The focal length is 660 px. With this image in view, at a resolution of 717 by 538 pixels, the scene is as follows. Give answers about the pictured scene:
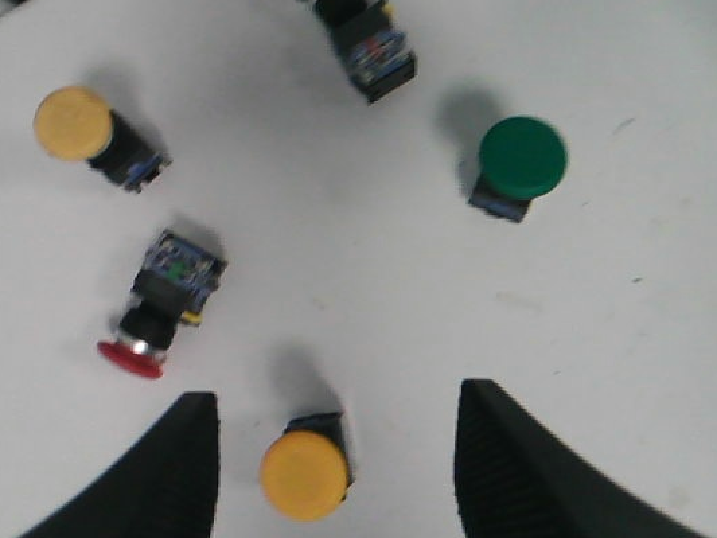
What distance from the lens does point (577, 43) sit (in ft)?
1.208

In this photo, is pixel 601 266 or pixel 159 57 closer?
pixel 601 266

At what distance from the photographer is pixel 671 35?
36.3 cm

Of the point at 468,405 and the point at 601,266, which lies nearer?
the point at 468,405

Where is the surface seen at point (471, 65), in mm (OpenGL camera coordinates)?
(64, 116, -373)

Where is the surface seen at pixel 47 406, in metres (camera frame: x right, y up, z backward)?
(-0.179, -0.079, -0.384)

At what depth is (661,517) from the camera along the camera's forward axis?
0.073 metres

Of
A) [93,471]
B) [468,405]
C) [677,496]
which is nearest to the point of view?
[468,405]

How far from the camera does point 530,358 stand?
356 millimetres

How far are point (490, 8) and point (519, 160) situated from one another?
5.14 inches

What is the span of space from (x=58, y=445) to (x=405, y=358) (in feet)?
0.671

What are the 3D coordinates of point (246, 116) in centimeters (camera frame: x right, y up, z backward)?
(-6.5, 8.9, -38.4)

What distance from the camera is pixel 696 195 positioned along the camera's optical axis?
1.161ft

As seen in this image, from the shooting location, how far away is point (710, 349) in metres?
0.347

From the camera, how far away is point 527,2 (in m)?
0.373

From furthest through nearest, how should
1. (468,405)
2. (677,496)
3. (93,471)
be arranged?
(93,471), (677,496), (468,405)

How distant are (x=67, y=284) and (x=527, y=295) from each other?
0.866ft

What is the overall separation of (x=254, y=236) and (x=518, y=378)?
0.166 m

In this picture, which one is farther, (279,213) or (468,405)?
(279,213)

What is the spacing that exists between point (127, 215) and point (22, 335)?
0.305ft

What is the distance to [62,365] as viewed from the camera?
385 mm

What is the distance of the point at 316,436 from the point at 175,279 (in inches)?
4.68

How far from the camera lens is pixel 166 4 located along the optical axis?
1.301ft
